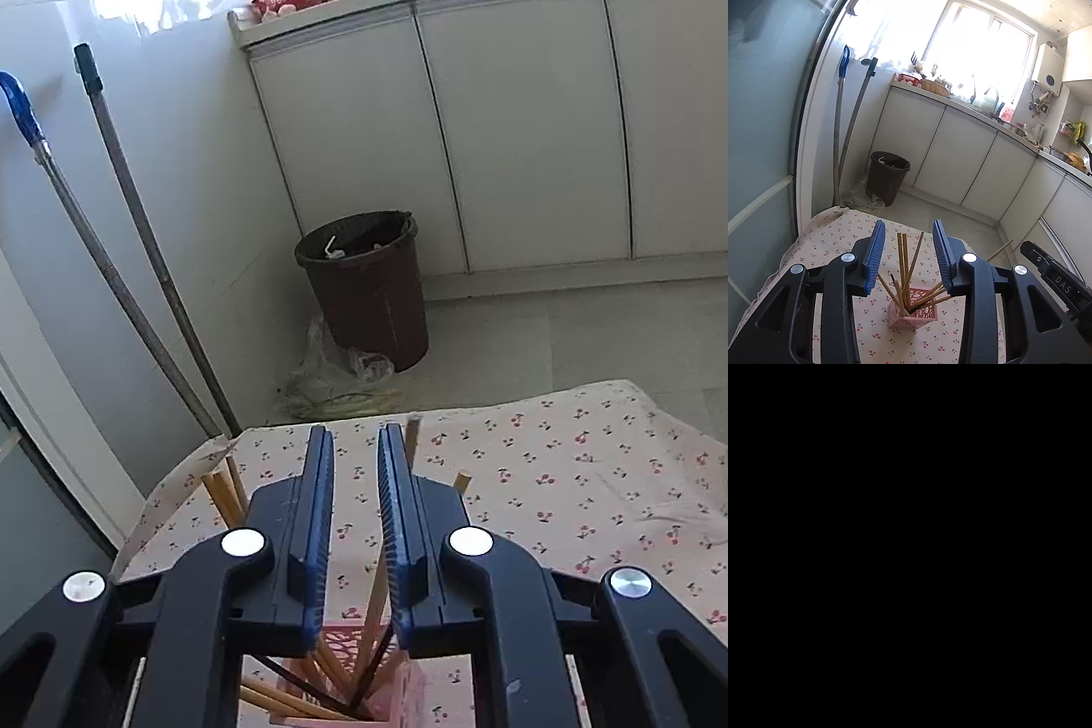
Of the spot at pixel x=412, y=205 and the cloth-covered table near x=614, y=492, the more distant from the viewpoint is the spot at pixel x=412, y=205.
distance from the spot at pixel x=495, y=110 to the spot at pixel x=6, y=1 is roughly 93.0 centimetres
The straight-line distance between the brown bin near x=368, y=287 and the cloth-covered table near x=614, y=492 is 66.2 centimetres.
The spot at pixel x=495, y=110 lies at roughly 96.5 centimetres from the camera.
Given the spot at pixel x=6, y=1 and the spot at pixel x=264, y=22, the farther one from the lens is the spot at pixel x=264, y=22.
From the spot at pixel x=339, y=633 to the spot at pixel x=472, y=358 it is 85.2 centimetres.
